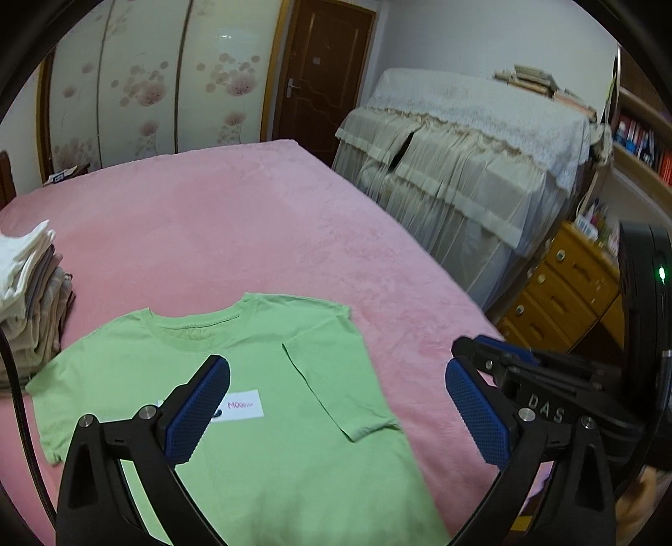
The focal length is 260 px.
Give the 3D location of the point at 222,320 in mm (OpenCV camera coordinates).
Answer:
(-166, 52, 355)

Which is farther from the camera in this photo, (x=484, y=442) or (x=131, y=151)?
(x=131, y=151)

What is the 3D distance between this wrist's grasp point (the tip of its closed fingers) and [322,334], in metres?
0.238

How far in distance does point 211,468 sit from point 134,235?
0.553 metres

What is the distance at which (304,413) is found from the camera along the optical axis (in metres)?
0.279

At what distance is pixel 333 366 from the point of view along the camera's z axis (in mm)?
331

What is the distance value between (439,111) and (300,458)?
1.482 m

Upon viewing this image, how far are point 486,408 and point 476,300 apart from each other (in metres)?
1.064

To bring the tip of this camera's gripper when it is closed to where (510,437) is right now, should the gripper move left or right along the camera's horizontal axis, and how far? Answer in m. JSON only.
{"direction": "right", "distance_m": 0.053}

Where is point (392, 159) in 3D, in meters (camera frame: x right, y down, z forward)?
(0.314, -0.683, 1.267)

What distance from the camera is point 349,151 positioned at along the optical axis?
5.412 ft

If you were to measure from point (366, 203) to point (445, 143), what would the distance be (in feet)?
2.093

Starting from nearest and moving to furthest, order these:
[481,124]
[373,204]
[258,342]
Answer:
[258,342]
[373,204]
[481,124]

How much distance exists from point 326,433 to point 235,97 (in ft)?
6.981

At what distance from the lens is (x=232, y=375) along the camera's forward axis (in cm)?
29.8

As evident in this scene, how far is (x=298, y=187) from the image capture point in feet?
2.498

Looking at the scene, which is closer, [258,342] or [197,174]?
[258,342]

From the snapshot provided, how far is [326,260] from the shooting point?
501 mm

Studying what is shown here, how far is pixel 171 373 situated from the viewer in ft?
0.905

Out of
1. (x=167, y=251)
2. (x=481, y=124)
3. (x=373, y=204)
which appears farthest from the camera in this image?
(x=481, y=124)

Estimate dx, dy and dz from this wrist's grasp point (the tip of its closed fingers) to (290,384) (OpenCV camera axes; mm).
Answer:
(-55, 90, 174)

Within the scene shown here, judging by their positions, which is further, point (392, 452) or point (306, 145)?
point (306, 145)

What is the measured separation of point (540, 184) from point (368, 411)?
951mm

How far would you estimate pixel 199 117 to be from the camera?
1.452 meters

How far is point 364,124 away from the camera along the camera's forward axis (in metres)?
1.459

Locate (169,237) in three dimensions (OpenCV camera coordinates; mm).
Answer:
(-373, -107, 491)

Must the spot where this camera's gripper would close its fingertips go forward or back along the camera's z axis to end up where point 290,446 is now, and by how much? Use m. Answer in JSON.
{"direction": "forward", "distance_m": 0.114}
